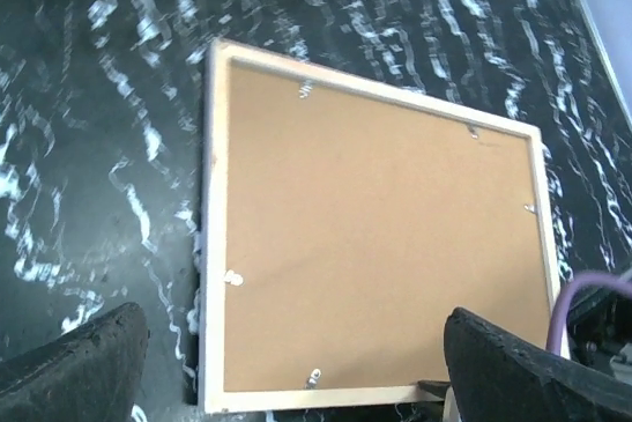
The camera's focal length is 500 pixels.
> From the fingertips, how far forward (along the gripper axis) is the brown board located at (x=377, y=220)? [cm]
In the gripper's forward direction, the gap from the tips to the brown board measures 28.4 cm.
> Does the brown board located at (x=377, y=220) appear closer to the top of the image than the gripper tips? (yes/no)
Yes.
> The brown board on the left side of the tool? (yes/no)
no
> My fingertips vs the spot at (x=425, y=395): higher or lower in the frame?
The fingertips are higher in the frame.
